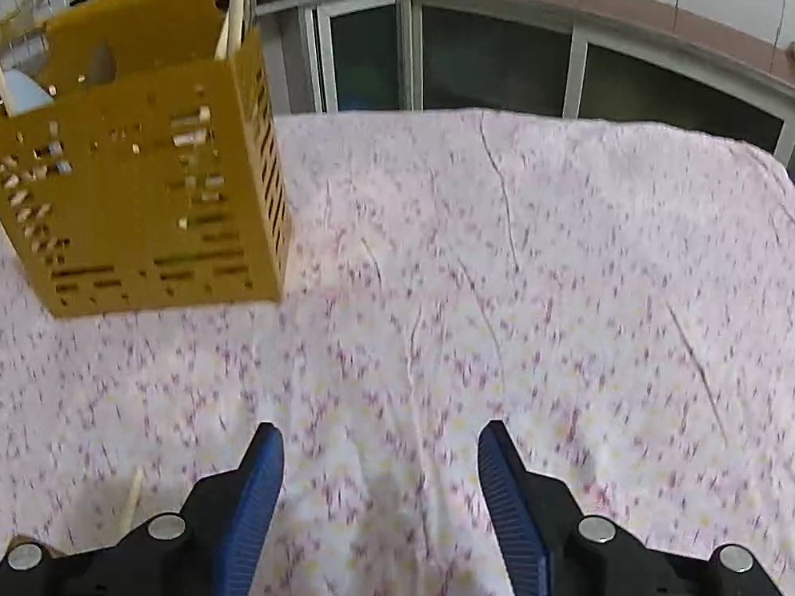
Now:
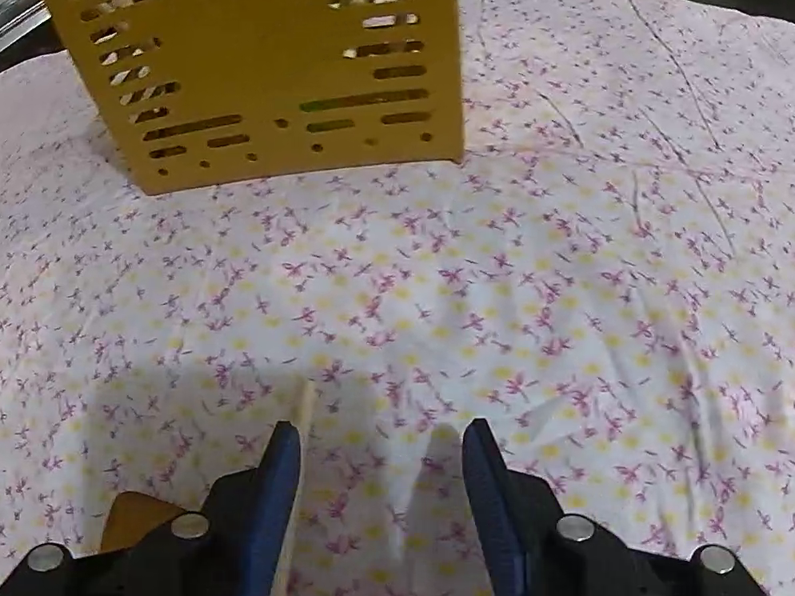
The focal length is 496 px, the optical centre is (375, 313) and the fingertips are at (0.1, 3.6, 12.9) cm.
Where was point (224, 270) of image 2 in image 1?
[97, 384]
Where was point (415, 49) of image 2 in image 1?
[230, 220]
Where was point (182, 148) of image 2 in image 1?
[76, 286]
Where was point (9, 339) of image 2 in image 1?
out of view
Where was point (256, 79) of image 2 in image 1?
[122, 240]
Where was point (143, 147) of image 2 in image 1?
[50, 282]
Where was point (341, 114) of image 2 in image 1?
[184, 267]
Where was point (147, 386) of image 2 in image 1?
[39, 465]
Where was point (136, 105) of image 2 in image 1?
[43, 251]
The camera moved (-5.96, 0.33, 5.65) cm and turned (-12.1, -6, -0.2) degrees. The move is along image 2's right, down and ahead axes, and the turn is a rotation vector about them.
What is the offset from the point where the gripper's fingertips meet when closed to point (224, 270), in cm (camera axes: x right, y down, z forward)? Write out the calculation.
In image 1: (97, 384)
Lens distortion: too large to triangulate
Depth ≈ 18.0 cm
Right of the camera ≈ -5.7 cm
Down from the camera ≈ -1.6 cm
Offset = (right, down, depth) - fingertips = (-5.7, -1.6, 18.0) - (0.1, 3.6, 12.9) = (-5.8, -5.2, 5.1) cm
Would the fingertips close on that exact spot? no
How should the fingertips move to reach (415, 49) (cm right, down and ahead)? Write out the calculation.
In image 1: (230, 220)
Lens distortion: too large to triangulate
Depth ≈ 15.9 cm
Right of the camera ≈ 1.4 cm
Down from the camera ≈ -9.5 cm
Offset = (right, down, depth) - fingertips = (1.4, -9.5, 15.9) - (0.1, 3.6, 12.9) = (1.3, -13.1, 3.0) cm
Would the fingertips close on that exact spot? no
